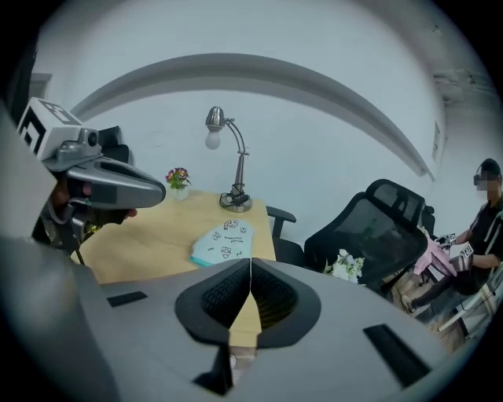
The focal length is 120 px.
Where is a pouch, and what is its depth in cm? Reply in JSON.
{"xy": [222, 242], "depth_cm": 29.0}
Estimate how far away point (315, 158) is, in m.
0.761
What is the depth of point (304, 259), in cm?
67.9
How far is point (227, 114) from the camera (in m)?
0.623
